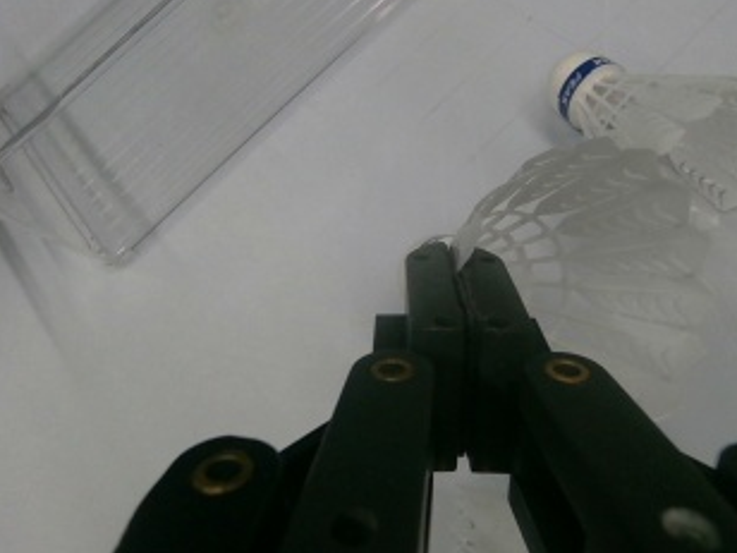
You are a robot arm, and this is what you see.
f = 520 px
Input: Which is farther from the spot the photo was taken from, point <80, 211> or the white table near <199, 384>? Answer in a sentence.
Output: The more distant is point <80, 211>.
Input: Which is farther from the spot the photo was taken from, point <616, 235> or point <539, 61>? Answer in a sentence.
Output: The more distant is point <539, 61>.
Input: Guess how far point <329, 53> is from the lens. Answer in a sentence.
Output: It's about 25 centimeters away.
